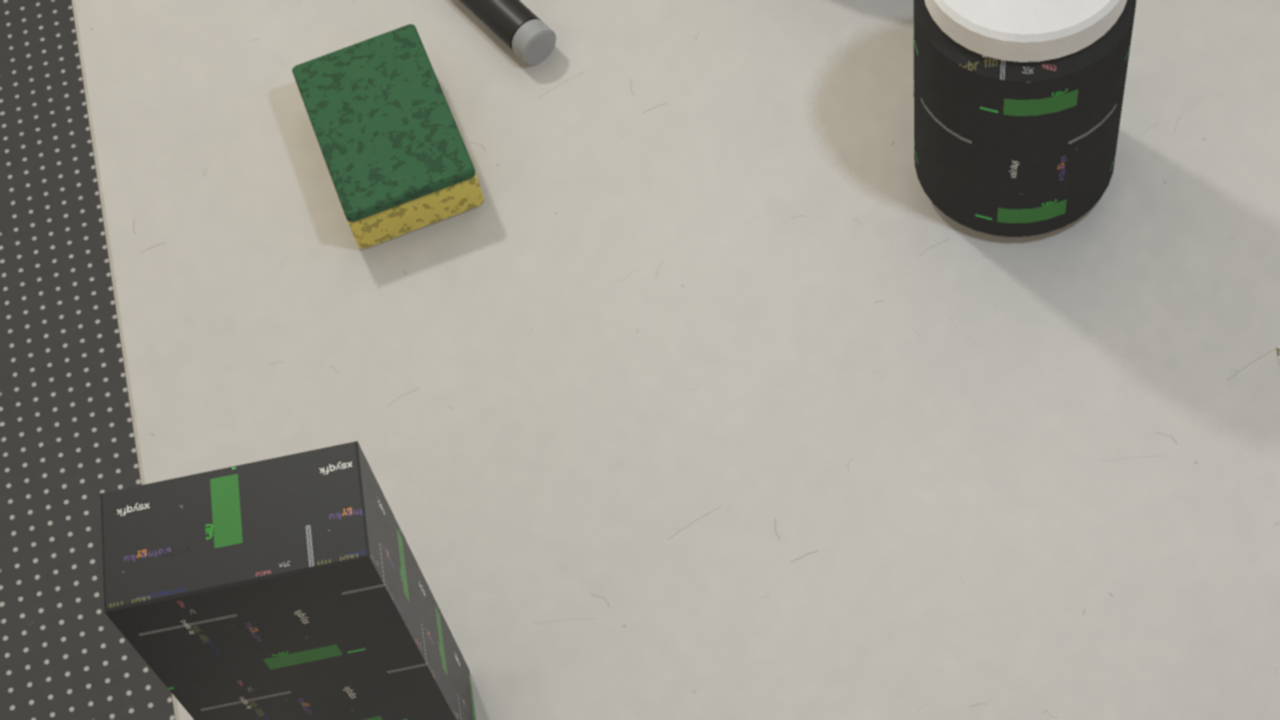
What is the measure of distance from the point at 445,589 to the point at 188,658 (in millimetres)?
170

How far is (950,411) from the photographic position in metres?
0.803

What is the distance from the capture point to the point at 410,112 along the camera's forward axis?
2.873 ft

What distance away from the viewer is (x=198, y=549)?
60.4 cm

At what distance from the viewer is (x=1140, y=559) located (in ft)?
2.503

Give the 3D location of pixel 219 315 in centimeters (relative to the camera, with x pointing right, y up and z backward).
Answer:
(-17.6, 1.9, -86.6)

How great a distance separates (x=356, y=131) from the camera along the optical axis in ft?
2.867

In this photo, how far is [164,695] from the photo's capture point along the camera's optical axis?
5.157 feet

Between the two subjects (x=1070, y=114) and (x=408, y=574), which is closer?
(x=408, y=574)

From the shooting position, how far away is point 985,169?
2.622 ft

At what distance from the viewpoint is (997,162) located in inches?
31.20

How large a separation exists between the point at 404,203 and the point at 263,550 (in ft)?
0.937

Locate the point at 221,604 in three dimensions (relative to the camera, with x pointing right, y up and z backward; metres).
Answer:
(-0.122, -0.072, -0.606)

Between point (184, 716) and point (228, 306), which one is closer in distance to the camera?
point (184, 716)

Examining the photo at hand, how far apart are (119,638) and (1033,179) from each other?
3.332ft

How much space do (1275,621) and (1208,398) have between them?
0.094m

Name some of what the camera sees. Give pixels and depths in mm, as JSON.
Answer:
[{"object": "box", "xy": [280, 594], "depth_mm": 606}]

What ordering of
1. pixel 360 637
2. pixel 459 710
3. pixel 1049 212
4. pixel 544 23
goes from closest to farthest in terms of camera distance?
pixel 360 637 < pixel 459 710 < pixel 1049 212 < pixel 544 23
